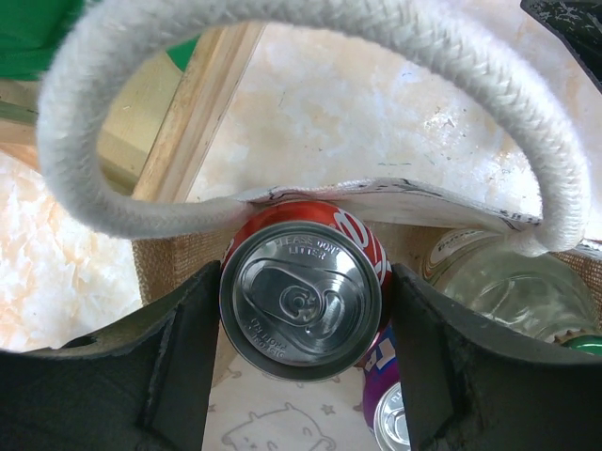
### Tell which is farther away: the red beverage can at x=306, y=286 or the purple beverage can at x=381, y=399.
The purple beverage can is the farther one.

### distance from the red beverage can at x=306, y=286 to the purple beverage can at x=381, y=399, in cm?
Around 9.6 cm, point to point.

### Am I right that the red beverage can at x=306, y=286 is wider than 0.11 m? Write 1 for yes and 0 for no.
0

